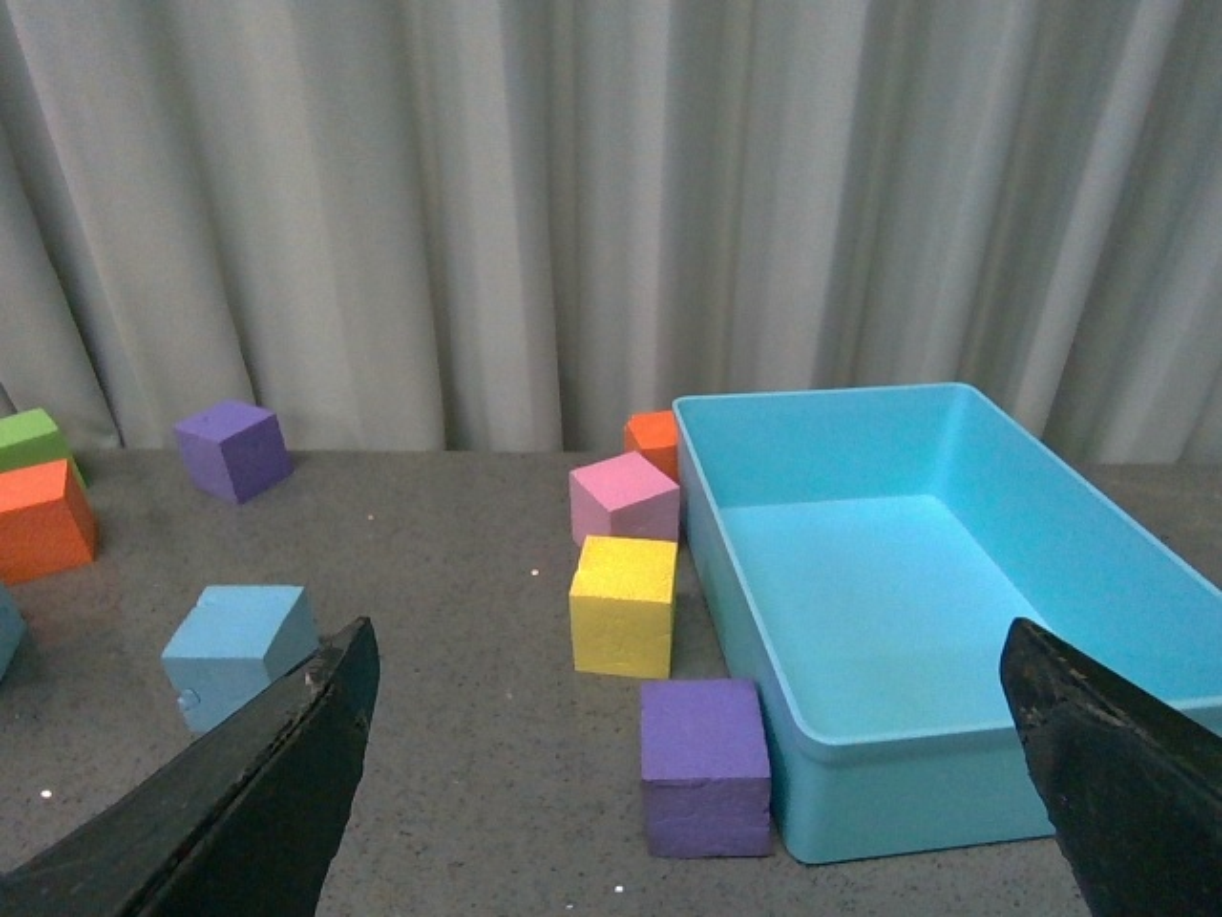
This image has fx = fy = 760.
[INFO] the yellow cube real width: 6.0 cm
